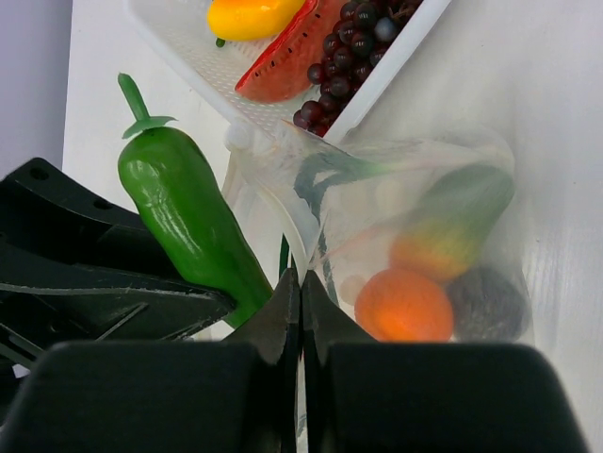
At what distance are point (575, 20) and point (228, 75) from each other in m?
0.322

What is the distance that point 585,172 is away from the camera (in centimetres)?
29.6

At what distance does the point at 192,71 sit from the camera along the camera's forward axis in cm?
37.0

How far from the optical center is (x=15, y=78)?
24.91 inches

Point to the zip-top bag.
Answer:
(396,169)

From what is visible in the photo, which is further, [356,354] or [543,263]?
[543,263]

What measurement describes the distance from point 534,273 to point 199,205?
29.4 centimetres

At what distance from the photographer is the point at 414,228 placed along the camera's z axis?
298mm

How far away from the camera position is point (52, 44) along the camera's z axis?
675 mm

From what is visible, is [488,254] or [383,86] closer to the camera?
[383,86]

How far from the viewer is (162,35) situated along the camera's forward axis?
1.322ft

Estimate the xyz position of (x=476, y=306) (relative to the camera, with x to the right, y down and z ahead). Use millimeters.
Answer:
(145, 64, 311)

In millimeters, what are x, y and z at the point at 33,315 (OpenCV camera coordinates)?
(-120, 37, 160)

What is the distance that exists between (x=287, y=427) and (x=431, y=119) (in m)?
0.345

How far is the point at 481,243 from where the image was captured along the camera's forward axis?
314mm

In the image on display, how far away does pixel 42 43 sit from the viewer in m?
0.663

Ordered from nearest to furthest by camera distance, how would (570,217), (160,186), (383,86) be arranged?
(160,186), (383,86), (570,217)

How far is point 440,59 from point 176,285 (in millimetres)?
329

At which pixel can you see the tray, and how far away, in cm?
[382, 80], 27.6 cm
